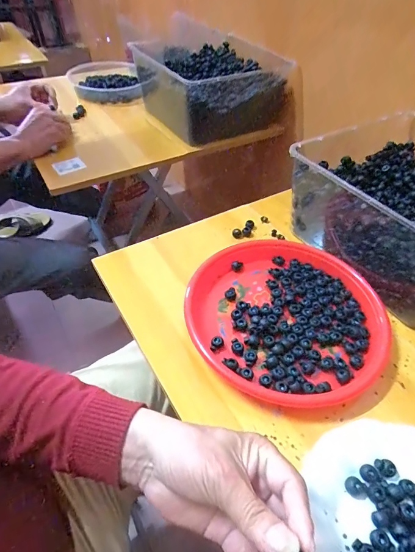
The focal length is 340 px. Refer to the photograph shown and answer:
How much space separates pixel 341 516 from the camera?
12.15 inches

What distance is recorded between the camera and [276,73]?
785 millimetres

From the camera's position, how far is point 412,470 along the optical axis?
1.073ft

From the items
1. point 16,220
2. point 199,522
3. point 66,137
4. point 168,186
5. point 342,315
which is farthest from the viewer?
point 168,186

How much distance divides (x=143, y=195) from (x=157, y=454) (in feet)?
3.451

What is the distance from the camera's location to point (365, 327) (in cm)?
44.0

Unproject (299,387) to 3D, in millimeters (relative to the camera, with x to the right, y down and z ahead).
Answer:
(103, 125, 381)

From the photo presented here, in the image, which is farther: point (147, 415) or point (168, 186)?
point (168, 186)

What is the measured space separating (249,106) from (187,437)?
2.575ft

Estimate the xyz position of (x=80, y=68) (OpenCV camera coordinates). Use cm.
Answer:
(-39.7, -64.8, 106.1)

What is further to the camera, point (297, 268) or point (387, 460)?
point (297, 268)

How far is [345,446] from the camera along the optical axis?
34.0 cm

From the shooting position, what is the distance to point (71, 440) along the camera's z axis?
11.11 inches

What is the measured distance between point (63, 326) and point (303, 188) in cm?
84.5

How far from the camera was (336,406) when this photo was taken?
1.253 ft

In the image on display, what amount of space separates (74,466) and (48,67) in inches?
53.81

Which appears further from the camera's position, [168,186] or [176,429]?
[168,186]

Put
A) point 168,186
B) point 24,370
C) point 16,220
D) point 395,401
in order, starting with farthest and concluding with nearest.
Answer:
1. point 168,186
2. point 16,220
3. point 395,401
4. point 24,370

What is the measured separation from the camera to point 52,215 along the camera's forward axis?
1.340 m

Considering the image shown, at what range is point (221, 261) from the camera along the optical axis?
507 mm

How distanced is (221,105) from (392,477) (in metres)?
0.767

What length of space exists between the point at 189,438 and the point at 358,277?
0.345 m

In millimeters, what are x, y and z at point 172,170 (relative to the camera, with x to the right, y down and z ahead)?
(-152, -460, 1478)
